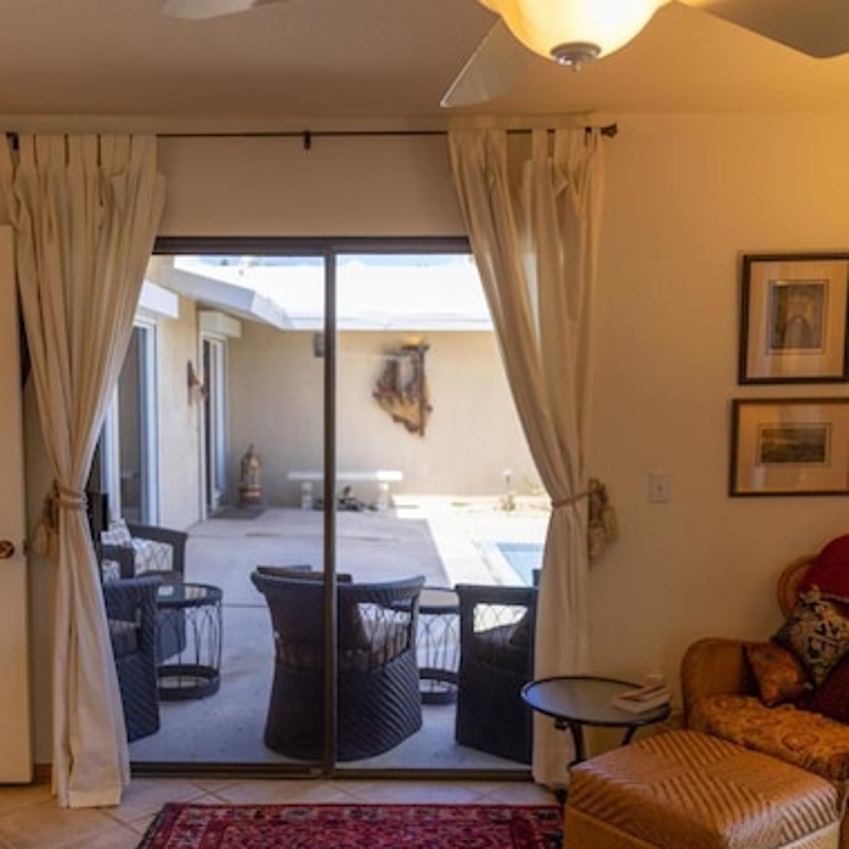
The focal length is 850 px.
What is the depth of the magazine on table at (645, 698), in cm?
276.8
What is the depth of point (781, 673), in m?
2.855
